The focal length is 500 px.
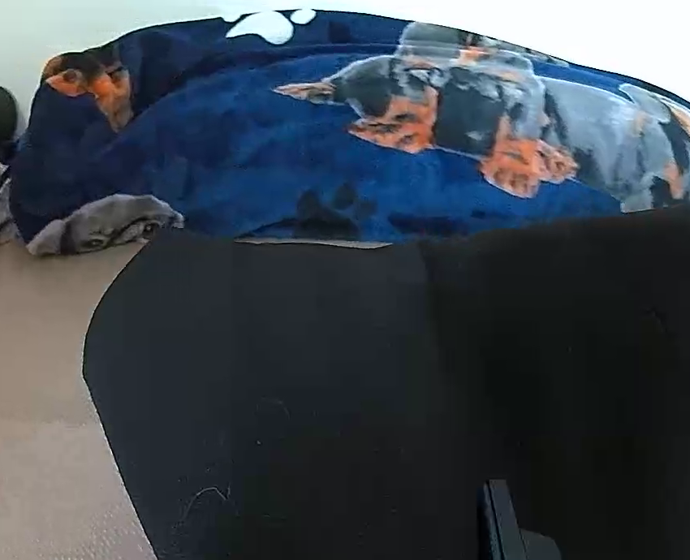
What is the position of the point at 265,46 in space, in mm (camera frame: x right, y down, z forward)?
(-76, -207, 410)

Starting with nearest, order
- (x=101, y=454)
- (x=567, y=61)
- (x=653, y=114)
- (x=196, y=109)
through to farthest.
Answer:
(x=101, y=454) → (x=196, y=109) → (x=653, y=114) → (x=567, y=61)

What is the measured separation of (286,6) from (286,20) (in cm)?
2.5

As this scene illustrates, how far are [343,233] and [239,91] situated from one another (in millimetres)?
140

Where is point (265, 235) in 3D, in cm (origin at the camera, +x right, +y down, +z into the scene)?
(-6.1, -3.4, 37.8)

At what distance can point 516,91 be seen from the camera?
1.283 feet

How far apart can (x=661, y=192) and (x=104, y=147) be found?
18.16 inches

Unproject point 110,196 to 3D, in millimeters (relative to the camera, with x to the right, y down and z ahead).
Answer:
(-176, -67, 347)

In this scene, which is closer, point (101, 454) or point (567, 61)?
point (101, 454)

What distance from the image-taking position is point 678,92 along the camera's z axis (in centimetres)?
48.2

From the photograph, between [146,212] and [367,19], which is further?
[367,19]

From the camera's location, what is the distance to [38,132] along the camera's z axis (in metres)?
0.34

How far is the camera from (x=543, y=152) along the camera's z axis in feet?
1.23

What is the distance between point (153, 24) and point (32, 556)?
45.4 centimetres

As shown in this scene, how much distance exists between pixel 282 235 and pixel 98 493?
226 millimetres

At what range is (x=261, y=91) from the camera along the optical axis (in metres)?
0.37

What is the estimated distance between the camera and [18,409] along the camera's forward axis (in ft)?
0.80

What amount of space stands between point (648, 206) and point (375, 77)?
0.846 feet

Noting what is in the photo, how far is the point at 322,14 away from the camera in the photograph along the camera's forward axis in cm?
43.2

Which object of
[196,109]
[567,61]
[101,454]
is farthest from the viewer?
[567,61]

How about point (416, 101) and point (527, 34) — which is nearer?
point (416, 101)

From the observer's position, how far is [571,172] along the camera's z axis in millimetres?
376

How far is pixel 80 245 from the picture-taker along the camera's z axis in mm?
352
